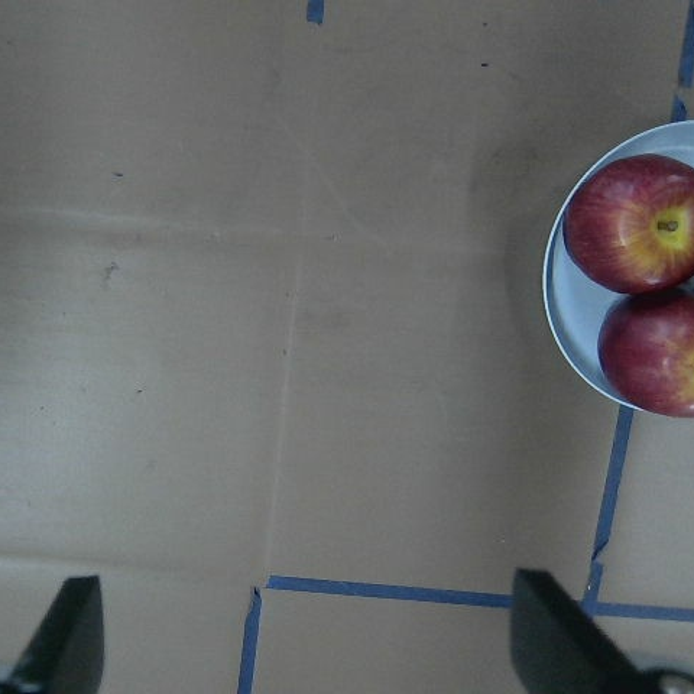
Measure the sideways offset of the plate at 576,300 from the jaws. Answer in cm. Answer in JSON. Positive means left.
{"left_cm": -20}

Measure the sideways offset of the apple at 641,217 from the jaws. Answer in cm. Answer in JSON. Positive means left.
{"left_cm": -20}

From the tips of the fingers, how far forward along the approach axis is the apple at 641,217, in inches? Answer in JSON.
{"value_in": 9}

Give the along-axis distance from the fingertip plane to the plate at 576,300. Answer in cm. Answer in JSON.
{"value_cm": 28}

